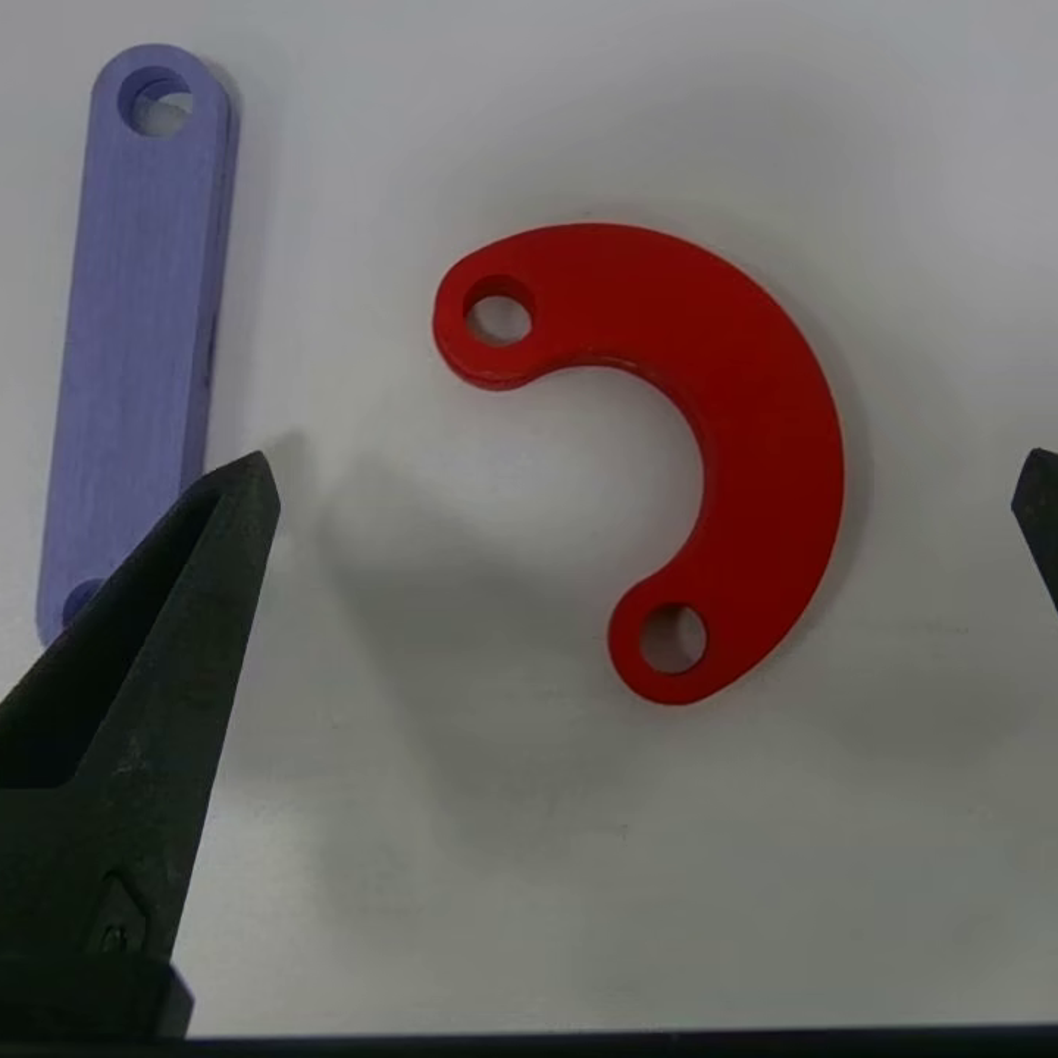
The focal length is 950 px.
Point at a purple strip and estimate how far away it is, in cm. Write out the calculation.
Position in the image: (137, 324)
Edges: (65, 340), (214, 356)
Size in the image = sqrt((214 - 65)^2 + (356 - 340)^2) = 150 px
Physical size: about 2.0 cm
Depth = focal length * physical size / size in the image = 950 * 2.0 / 150 = 12.7 cm
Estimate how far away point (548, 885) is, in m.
0.132
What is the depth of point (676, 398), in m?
0.134
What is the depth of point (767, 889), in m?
0.132
